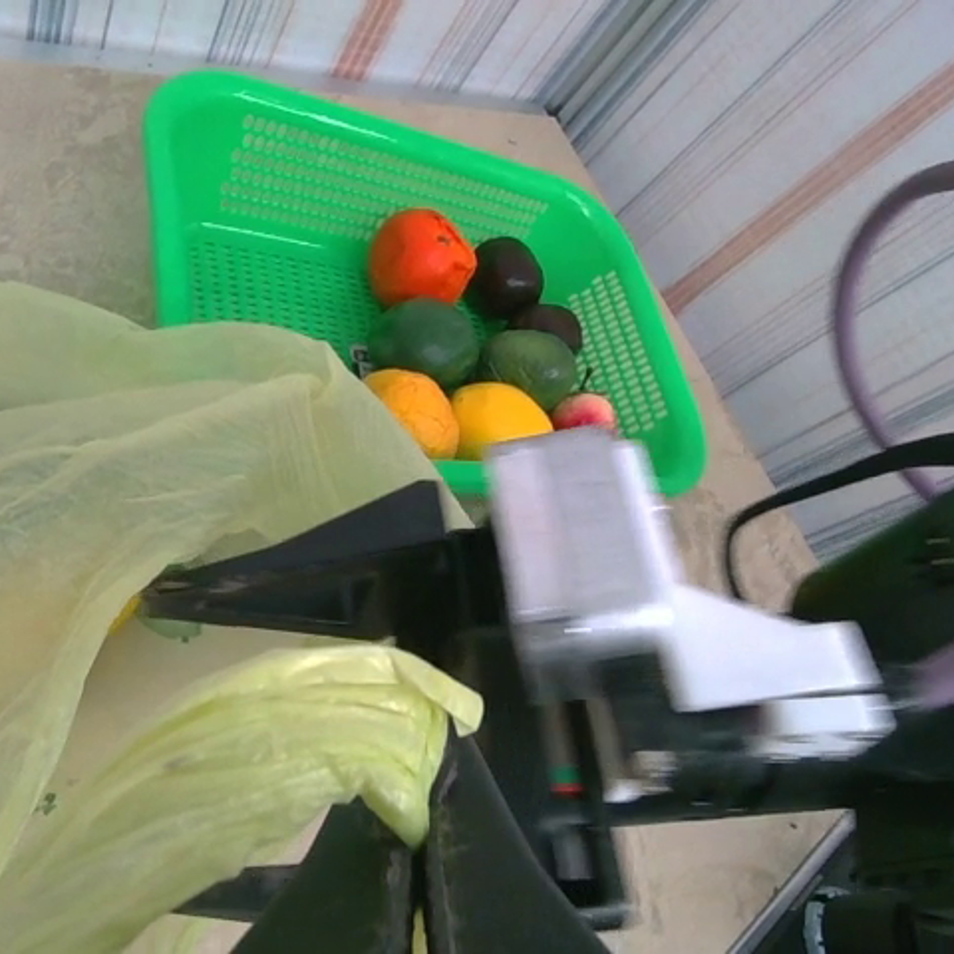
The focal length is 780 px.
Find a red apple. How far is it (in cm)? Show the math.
Location: (585, 408)
Opposite edges: (555, 409), (615, 412)
Span in pixels = √((615 - 555)² + (412 - 409)²) = 60 px
Physical span ≈ 4.2 cm
Distance = focal length × physical span / span in pixels = 780 × 4.2 / 60 = 54.6 cm
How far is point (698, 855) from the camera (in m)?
0.504
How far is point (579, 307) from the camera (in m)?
0.622
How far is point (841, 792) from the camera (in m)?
0.200
